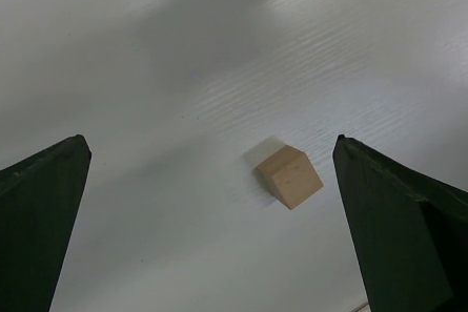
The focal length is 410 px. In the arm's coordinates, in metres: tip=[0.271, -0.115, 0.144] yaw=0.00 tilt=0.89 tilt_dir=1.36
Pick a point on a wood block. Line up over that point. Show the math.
Wood block: pixel (288, 172)
Where the gripper would land: (168, 121)
Offset right in the picture ≈ 0.079 m
Offset up in the picture ≈ -0.036 m
Picture right, in the arm's axes = (cos(yaw), sin(yaw)) = (cos(0.00), sin(0.00)) = (1.000, 0.000)
Picture up, in the arm's axes = (-sin(yaw), cos(yaw)) = (0.000, 1.000)
Move = offset right × picture right + offset up × picture up = 0.079 × (1.000, 0.000) + (-0.036) × (0.000, 1.000) = (0.079, -0.036) m
Target = tip + move = (0.271, -0.115) + (0.079, -0.036) = (0.350, -0.151) m
Length of the move = √(0.079² + (-0.036)²) = 0.087 m
Lined up before the move (within 0.02 m)? 0.087 ≥ 0.02, so no
